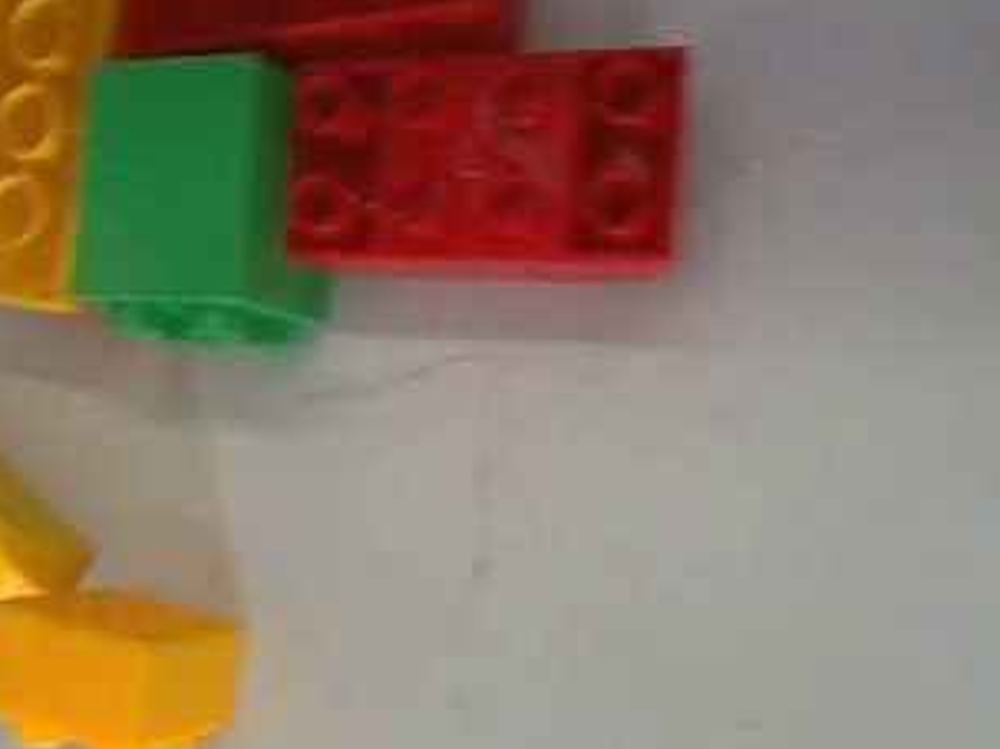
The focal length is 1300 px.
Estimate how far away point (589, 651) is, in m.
0.209
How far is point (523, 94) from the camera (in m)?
0.194
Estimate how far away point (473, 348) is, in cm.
21.7
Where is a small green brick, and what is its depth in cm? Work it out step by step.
Position in the image: (186, 166)
Endpoints: (201, 57), (201, 341)
Span in pixels = 341 - 57 = 284 px
Real span ≈ 4.4 cm
Distance = focal length * real span / span in pixels = 1300 * 4.4 / 284 = 20.1 cm
